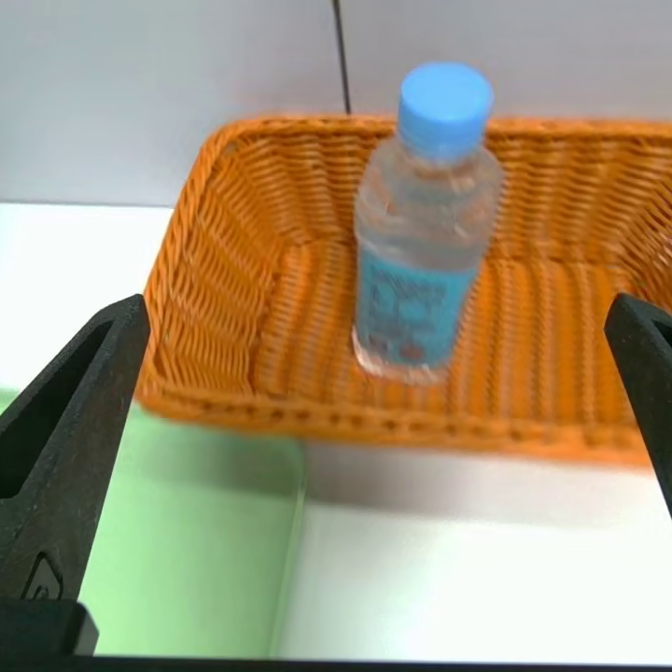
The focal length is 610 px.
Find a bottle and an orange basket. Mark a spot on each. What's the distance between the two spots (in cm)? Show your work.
Bottle: pixel (427, 194), depth ≈ 23.3 cm
Orange basket: pixel (631, 216), depth ≈ 35.1 cm
Offset across the image ≈ 14.0 cm
Depth offset = 35.1 - 23.3 = 11.8 cm
Straight-line distance = sqrt(offset across the image^2 + depth offset^2) = sqrt(14.0^2 + 11.8^2) = 18.3 cm
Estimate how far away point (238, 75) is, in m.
0.353
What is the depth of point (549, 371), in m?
0.345
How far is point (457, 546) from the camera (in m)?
0.310
